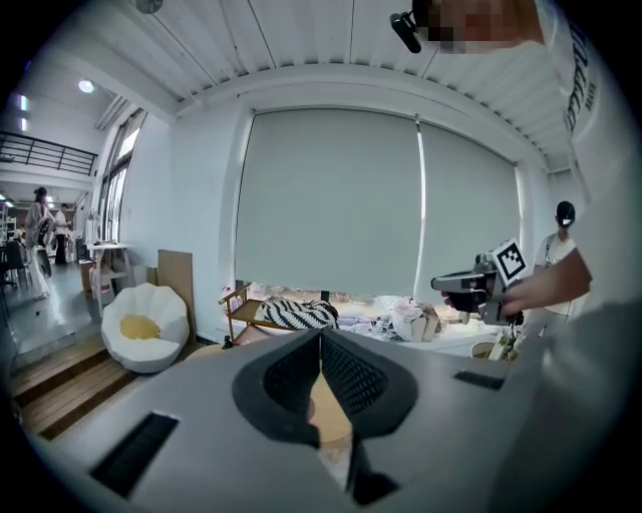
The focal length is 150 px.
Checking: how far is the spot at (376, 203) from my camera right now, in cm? 122.0 centimetres
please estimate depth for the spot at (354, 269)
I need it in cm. 128.4 centimetres
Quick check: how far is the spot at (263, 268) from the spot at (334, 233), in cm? 71.9 centimetres
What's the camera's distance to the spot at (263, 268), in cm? 135.3 centimetres
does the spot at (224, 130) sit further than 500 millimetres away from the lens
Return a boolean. True
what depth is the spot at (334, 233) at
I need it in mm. 1271 millimetres
